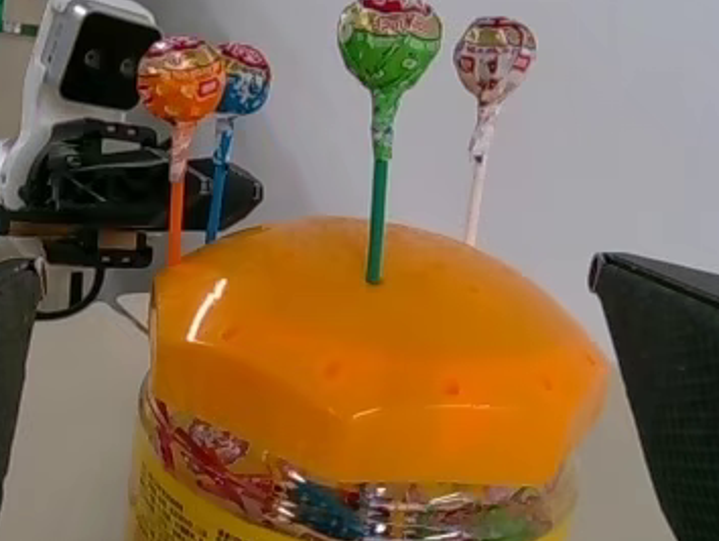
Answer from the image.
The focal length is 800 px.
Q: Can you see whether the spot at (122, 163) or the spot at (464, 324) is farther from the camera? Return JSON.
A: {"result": "spot at (122, 163)"}
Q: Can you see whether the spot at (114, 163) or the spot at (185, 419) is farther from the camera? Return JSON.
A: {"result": "spot at (114, 163)"}
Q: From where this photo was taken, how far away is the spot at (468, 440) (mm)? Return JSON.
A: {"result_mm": 195}
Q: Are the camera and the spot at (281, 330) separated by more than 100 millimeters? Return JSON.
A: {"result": true}
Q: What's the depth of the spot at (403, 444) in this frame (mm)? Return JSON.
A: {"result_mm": 192}
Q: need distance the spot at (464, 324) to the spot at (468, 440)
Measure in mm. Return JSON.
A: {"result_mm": 30}
